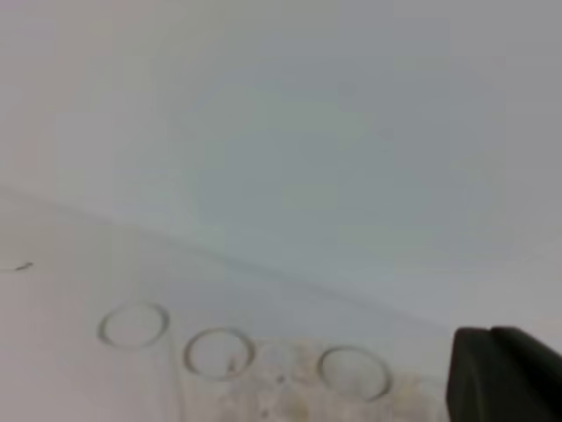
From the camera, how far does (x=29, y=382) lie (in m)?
0.299

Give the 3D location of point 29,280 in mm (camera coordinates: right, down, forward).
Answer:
(-169, 37, 376)

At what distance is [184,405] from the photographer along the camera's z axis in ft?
0.945

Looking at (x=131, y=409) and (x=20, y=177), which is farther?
(x=20, y=177)

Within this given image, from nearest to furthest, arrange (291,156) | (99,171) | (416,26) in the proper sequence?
(416,26) < (291,156) < (99,171)

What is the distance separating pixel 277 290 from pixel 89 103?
7.42 inches

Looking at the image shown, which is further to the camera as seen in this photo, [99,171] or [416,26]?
[99,171]

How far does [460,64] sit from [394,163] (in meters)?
0.063

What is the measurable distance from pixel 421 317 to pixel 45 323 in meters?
0.236

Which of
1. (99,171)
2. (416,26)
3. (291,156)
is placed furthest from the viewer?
(99,171)

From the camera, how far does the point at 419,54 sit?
27.1cm

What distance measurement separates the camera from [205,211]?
1.273 feet

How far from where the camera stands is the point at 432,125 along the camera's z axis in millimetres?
285

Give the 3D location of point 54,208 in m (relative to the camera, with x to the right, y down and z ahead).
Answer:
(-0.185, -0.015, 0.456)

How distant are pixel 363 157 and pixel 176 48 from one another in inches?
5.22

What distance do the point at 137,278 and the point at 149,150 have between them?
0.299 ft

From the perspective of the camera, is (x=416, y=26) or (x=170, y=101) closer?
(x=416, y=26)

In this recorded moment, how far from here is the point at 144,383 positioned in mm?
302

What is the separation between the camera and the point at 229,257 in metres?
0.398

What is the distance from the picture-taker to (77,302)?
0.357 meters

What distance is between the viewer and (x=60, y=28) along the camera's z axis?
35.8cm

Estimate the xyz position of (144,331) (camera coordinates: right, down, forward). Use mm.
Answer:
(-80, 65, 336)

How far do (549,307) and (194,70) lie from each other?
0.250 metres
